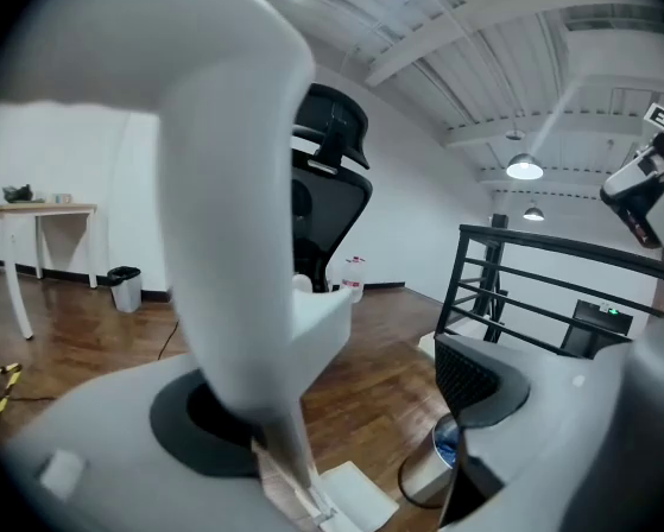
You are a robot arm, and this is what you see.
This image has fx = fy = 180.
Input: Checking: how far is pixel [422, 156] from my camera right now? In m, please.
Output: I'd say 2.311 m.
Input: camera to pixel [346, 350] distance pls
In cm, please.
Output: Its depth is about 115.7 cm.
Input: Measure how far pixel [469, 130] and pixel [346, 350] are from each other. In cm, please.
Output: Close to 363.7 cm.
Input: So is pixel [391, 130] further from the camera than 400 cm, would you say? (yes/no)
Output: no
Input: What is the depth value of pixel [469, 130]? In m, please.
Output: I'd say 1.981 m.
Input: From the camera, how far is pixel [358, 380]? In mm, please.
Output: 901 mm, roughly.
